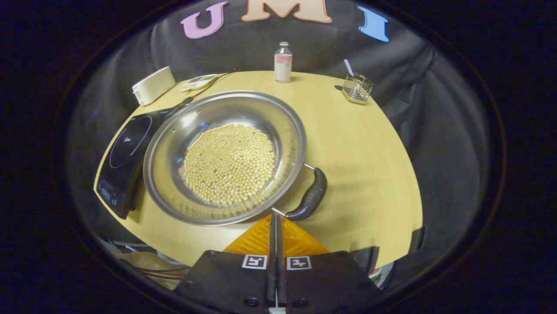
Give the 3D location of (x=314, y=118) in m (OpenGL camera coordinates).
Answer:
(0.090, 0.119, -0.328)

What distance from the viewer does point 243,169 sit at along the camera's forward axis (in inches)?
9.36

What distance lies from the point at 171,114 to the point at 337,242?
19.13 inches

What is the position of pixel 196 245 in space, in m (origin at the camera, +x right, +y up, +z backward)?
(-0.135, -0.158, -0.159)

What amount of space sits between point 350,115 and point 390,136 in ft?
0.465

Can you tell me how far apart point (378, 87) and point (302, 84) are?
1.488ft

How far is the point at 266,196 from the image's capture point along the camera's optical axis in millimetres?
196

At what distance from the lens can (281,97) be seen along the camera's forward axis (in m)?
0.384

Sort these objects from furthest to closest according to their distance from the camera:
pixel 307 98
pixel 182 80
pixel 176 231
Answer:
1. pixel 182 80
2. pixel 307 98
3. pixel 176 231

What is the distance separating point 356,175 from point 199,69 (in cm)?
89.2

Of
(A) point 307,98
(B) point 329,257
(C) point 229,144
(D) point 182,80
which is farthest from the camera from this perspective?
(D) point 182,80

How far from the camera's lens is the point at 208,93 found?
41.6cm

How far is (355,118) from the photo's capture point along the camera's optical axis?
339 mm

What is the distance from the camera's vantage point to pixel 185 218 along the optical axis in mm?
130

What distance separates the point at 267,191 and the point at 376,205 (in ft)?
0.654

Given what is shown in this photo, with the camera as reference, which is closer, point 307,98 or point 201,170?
point 201,170

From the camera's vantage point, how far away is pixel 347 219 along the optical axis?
190 millimetres

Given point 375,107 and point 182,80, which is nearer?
point 375,107

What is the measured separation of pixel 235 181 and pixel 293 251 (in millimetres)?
171

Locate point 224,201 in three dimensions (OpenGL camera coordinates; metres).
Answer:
(-0.085, -0.073, -0.202)

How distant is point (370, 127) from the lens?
0.320 m

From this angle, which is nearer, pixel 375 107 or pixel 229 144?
pixel 229 144

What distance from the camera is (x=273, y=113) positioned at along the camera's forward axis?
0.256 m
